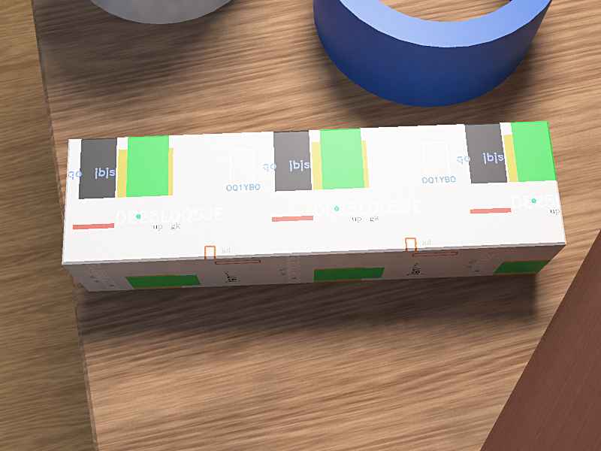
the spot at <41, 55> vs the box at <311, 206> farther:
The spot at <41, 55>.
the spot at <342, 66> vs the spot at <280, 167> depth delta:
0.052m.
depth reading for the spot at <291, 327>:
0.318m.
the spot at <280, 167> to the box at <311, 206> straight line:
0.018m.
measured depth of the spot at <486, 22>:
0.305m.
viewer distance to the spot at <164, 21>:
0.359m.
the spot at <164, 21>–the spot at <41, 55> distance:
0.054m.
